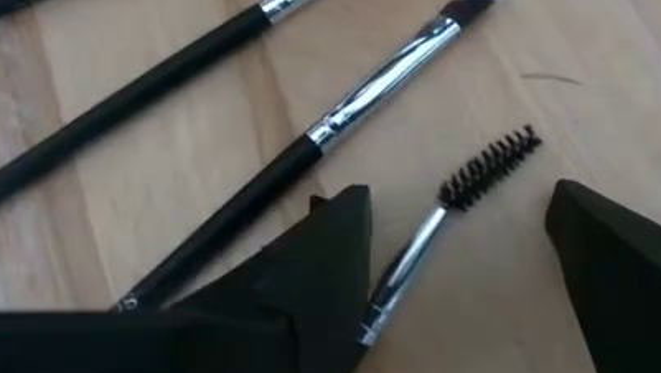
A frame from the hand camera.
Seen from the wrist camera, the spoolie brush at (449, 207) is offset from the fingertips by 0.3 centimeters left.
